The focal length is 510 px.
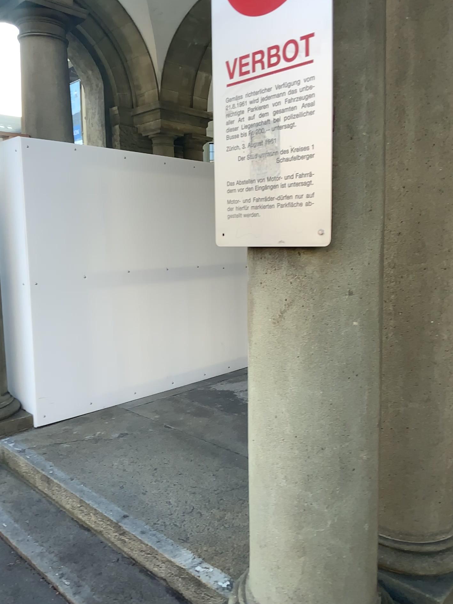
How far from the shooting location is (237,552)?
230 cm

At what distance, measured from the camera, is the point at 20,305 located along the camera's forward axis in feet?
12.4

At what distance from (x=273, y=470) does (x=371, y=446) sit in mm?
297

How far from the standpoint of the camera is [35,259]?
370cm

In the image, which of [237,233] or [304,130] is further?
[237,233]

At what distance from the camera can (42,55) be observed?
3.75 meters

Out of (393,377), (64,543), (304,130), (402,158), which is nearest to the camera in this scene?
(304,130)

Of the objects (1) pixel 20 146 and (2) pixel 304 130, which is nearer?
(2) pixel 304 130

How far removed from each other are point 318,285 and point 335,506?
2.11ft

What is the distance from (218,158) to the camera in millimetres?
1524

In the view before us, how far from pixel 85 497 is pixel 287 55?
2.50 meters

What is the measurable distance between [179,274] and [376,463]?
119 inches

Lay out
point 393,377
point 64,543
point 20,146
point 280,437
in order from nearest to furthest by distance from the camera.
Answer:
1. point 280,437
2. point 393,377
3. point 64,543
4. point 20,146

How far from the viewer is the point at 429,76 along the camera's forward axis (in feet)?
5.88

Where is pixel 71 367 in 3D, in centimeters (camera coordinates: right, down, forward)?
(-121, 51, 397)

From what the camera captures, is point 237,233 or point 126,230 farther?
point 126,230

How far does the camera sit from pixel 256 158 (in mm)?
1412

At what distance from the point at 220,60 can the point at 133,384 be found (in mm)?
3348

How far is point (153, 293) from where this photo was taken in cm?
451

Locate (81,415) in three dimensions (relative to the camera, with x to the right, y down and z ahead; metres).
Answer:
(-1.15, 0.90, 4.03)

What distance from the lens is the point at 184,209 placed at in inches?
185

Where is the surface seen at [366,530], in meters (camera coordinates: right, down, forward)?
(0.42, 0.68, 1.53)

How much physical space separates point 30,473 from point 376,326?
2540 mm
